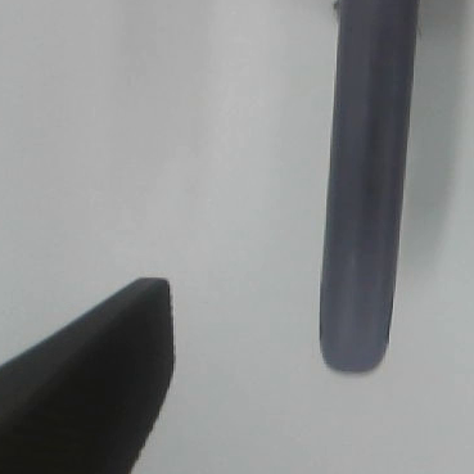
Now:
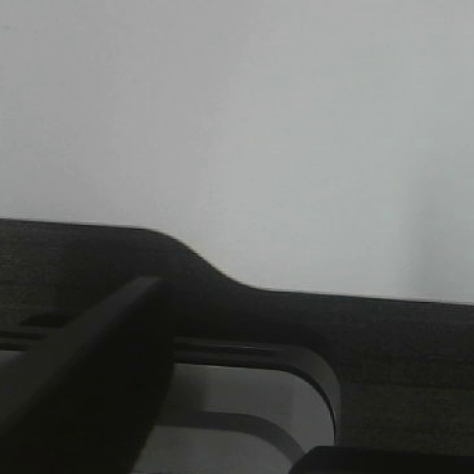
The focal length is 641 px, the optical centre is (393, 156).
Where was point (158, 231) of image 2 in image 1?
out of view
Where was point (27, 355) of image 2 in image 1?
on the gripper
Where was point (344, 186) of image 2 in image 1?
out of view
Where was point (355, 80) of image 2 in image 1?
out of view
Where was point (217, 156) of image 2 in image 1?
out of view
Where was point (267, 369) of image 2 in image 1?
out of view
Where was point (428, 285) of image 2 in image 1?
out of view
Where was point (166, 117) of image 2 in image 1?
out of view
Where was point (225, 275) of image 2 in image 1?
out of view
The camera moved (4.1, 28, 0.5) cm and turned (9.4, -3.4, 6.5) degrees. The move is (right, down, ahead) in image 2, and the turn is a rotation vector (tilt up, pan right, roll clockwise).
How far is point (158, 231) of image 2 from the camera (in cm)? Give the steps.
Match in image 1: out of view, so can't triangulate
Depth by eye ≈ 30.3 cm
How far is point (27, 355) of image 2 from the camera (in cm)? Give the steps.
Match in image 1: it moves with the camera, so can't triangulate
Depth by eye ≈ 8.8 cm
